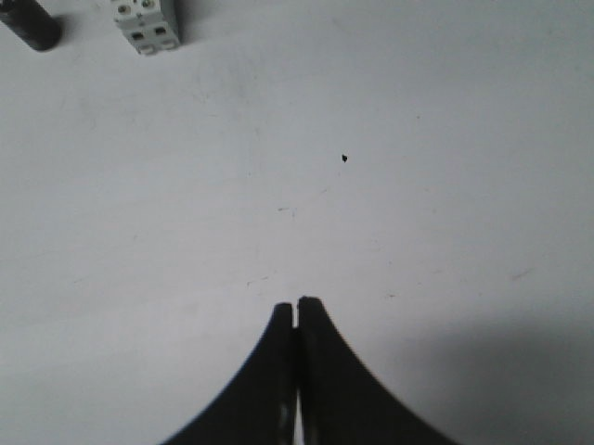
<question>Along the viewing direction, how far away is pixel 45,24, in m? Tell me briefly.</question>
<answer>The distance from the camera to pixel 45,24 is 0.368 m.</answer>
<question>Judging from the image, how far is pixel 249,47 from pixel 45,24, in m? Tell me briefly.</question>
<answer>Between pixel 249,47 and pixel 45,24, the distance is 0.164 m.</answer>
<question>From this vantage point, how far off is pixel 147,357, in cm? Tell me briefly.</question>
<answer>Pixel 147,357 appears at a camera distance of 30.9 cm.</answer>
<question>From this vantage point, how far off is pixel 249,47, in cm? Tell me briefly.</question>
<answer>The range from the camera to pixel 249,47 is 36.4 cm.</answer>
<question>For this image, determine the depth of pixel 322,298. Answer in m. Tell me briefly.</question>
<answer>The z-distance from the camera to pixel 322,298 is 0.306 m.</answer>
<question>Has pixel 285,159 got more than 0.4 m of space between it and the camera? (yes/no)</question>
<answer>No</answer>
